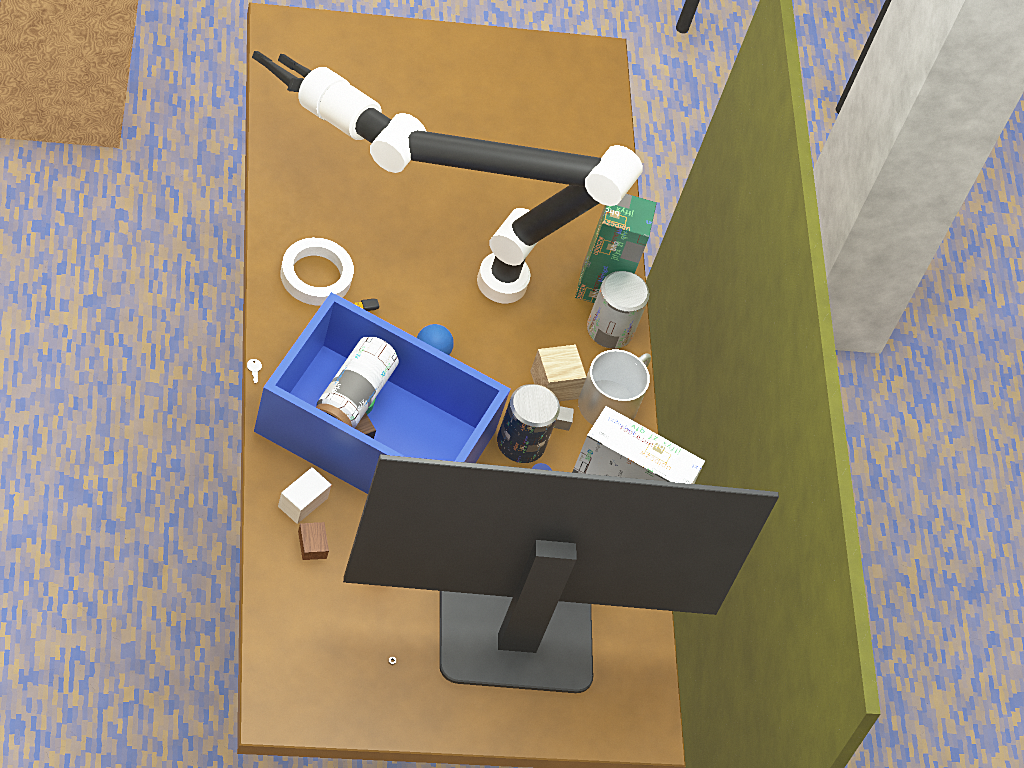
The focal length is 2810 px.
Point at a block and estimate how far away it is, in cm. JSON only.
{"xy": [304, 495], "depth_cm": 400.7}
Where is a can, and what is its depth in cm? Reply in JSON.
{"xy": [528, 423], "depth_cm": 406.8}
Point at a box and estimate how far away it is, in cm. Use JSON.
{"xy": [616, 243], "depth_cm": 421.3}
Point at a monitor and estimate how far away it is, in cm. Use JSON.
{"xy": [546, 558], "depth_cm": 375.2}
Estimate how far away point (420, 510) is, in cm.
369.6
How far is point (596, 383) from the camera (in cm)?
425.7
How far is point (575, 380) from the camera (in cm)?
418.9
